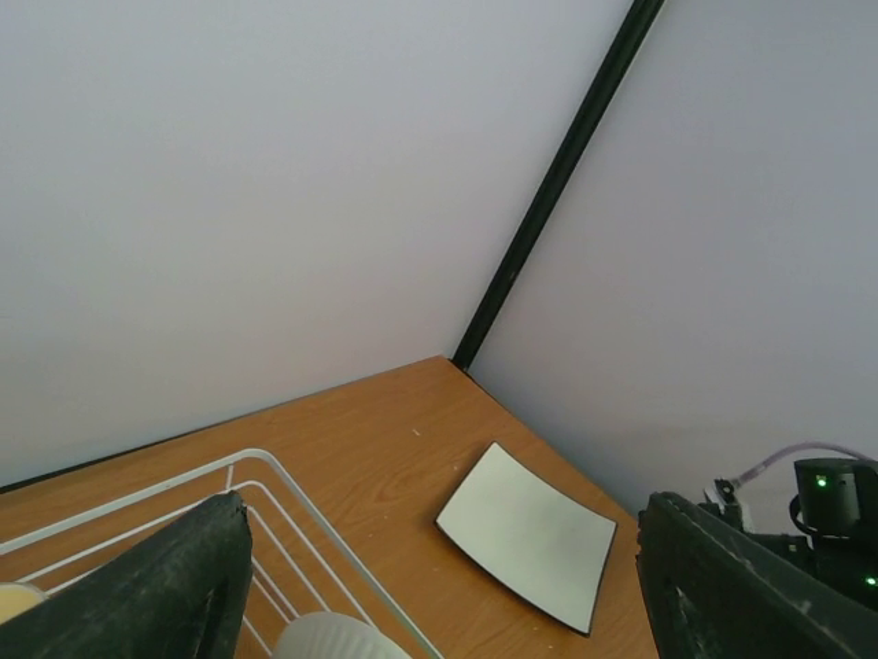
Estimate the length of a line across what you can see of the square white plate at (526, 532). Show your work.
Actual span: about 21.0 cm
Edge pixels: (460, 487), (599, 580)
Apparent span = sqrt((599 - 460)^2 + (580 - 487)^2) = 167 px
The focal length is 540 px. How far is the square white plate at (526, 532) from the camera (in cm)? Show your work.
Distance from the camera = focal length * actual span / apparent span = 540 * 21.0 / 167 = 67.9 cm
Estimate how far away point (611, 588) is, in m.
0.698
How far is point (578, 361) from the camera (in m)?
0.930
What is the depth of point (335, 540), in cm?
46.5
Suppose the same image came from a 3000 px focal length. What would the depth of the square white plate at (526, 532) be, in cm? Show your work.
Distance from the camera = focal length * actual span / apparent span = 3000 * 21.0 / 167 = 377.2 cm
